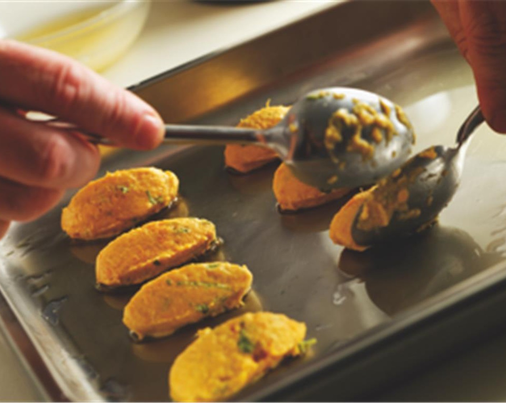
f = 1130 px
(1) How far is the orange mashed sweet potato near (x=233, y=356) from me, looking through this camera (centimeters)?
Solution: 43.3
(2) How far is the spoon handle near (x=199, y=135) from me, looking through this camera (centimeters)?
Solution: 42.9
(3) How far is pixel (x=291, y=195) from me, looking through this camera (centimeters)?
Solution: 52.9
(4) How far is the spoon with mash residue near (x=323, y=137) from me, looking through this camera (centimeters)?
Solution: 45.1
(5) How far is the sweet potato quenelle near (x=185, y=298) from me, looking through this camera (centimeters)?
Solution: 47.5
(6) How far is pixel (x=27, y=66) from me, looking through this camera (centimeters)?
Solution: 41.9
